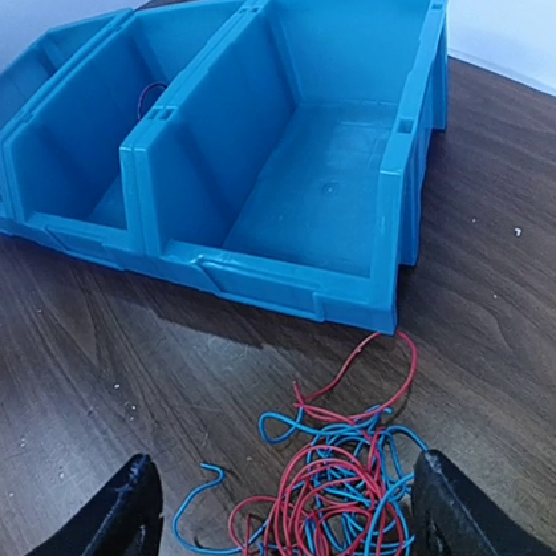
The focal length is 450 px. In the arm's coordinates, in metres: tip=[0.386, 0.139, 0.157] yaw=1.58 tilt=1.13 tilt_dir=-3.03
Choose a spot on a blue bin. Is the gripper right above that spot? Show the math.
Blue bin: at (263, 187)
Going straight down, the gripper lands at: (346, 519)
Gap right in the image ≈ -0.045 m
Gap up in the image ≈ 0.244 m
Image right, in the arm's axes = (cos(yaw), sin(yaw)) = (cos(1.58), sin(1.58)) = (-0.009, 1.000)
Image up, in the arm's axes = (-sin(yaw), cos(yaw)) = (-1.000, -0.009)
Move = gap right × image right + gap up × image up = -0.045 × (-0.009, 1.000) + 0.244 × (-1.000, -0.009) = (-0.244, -0.047) m
New position = tip + move = (0.386, 0.139) + (-0.244, -0.047) = (0.142, 0.092) m
Length of the move = √((-0.244)² + (-0.047)²) = 0.248 m
Lined up (within 0.02 m)? 0.248 ≥ 0.02, so no
